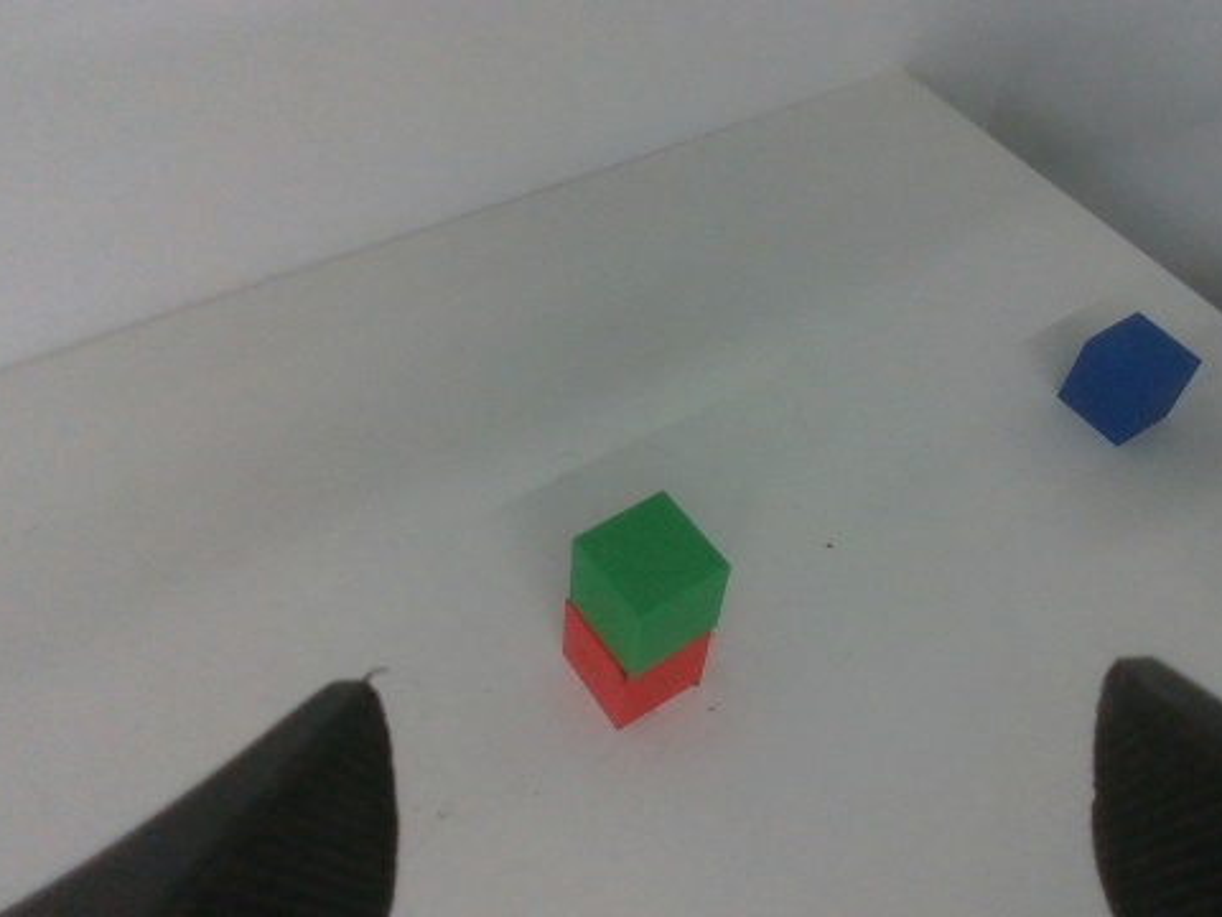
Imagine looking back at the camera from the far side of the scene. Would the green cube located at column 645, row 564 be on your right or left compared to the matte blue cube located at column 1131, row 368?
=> right
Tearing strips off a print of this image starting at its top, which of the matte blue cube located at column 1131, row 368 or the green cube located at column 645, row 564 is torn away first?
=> the matte blue cube
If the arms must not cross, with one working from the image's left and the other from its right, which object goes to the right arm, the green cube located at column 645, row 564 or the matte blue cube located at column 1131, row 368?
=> the matte blue cube
